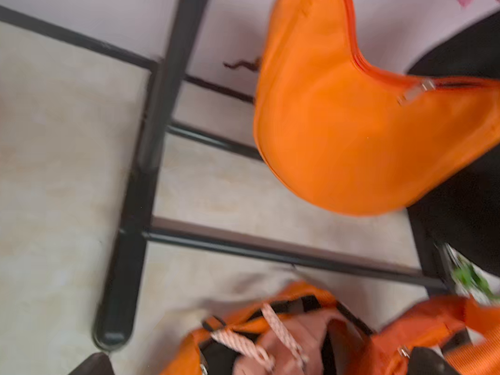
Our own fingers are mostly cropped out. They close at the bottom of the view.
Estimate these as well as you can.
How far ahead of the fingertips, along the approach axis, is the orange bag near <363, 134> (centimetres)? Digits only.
23.5
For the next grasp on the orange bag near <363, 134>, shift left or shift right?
right
